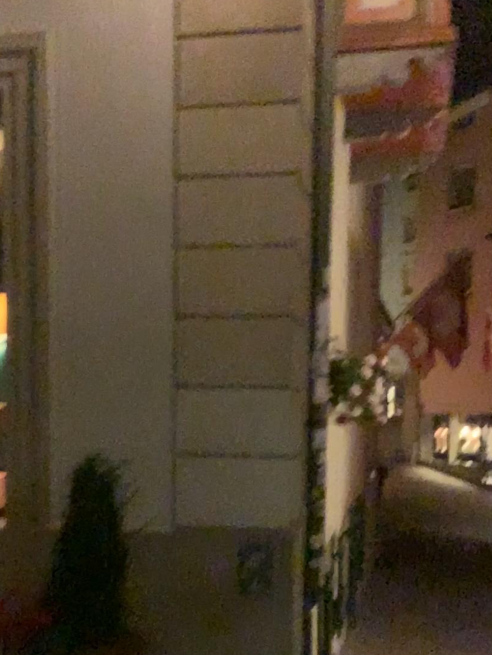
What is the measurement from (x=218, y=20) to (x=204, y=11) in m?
0.08

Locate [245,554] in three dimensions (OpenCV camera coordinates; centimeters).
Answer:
(0, 101, 429)

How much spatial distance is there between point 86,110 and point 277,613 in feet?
8.05

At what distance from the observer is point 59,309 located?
177 inches

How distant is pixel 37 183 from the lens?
457 centimetres

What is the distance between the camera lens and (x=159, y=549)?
434 cm

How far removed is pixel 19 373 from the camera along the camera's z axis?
4.52 meters

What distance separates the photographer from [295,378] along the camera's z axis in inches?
176

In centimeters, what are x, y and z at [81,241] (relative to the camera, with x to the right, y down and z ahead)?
(-76, -40, 452)

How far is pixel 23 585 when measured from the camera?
14.6 feet

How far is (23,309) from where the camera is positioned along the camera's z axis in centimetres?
452

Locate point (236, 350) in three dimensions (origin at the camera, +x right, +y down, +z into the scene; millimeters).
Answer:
(-44, 106, 4392)

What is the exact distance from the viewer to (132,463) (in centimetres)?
441

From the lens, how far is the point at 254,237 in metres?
4.44
